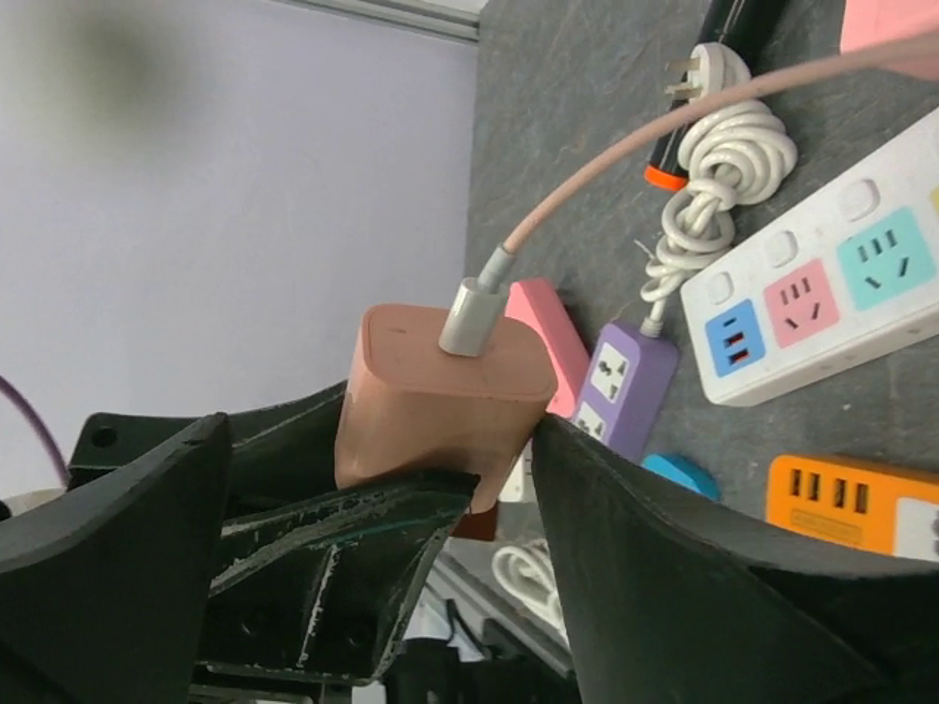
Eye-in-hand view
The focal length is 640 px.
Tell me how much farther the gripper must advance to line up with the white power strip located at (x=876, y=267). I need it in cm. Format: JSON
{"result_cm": 11.8}

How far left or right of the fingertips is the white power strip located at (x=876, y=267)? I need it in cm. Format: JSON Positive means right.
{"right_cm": 21.1}

